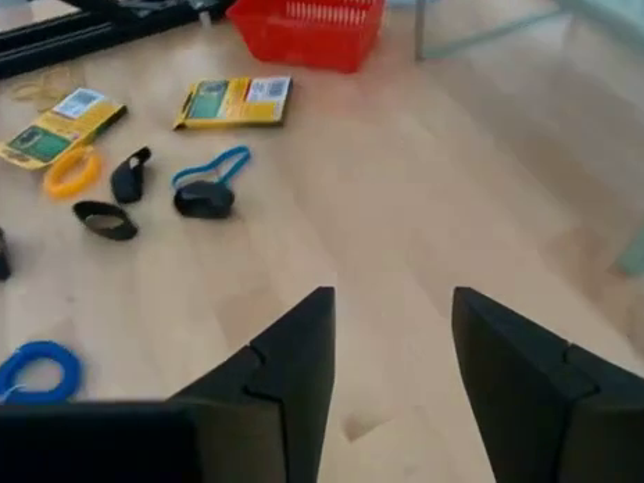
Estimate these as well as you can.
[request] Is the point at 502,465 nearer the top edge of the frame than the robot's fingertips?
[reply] no
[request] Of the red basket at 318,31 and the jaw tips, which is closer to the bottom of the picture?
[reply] the jaw tips
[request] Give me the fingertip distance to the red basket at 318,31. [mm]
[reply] 411
